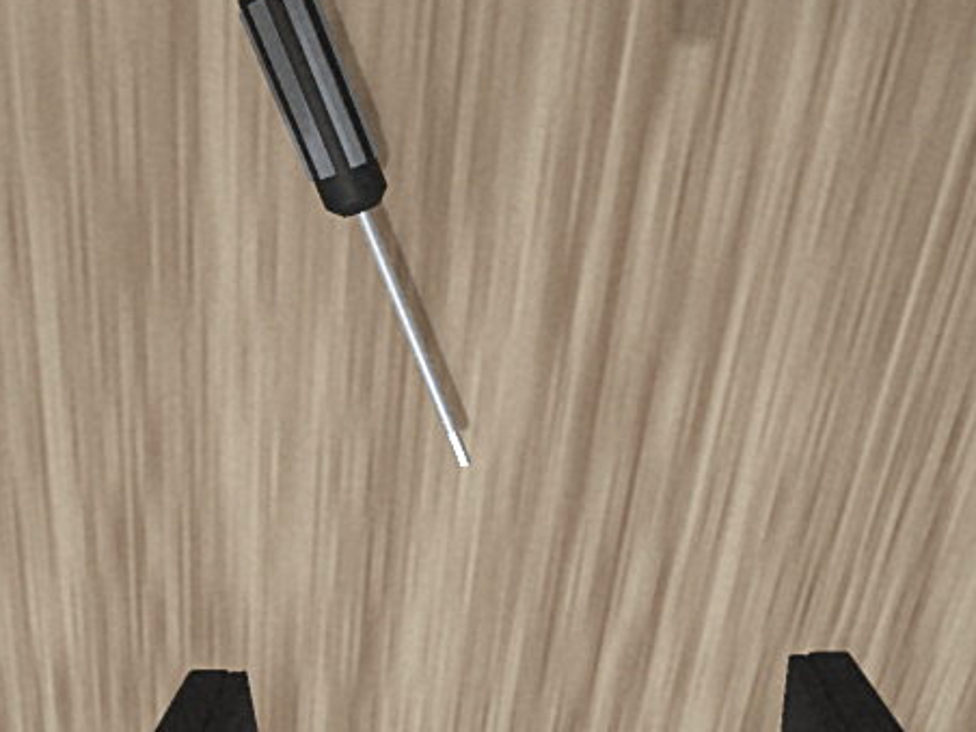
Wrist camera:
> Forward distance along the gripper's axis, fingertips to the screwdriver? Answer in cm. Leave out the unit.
8.5
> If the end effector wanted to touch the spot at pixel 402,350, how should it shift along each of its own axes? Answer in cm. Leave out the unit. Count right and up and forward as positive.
(-2.6, +1.0, +10.0)
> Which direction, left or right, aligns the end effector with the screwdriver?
left
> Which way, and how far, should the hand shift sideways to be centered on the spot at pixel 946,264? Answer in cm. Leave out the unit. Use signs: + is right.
+10.9
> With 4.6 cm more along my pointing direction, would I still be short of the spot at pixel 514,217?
yes
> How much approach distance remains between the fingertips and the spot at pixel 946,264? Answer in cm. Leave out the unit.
10.4
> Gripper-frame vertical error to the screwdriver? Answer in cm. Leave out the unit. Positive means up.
+6.6
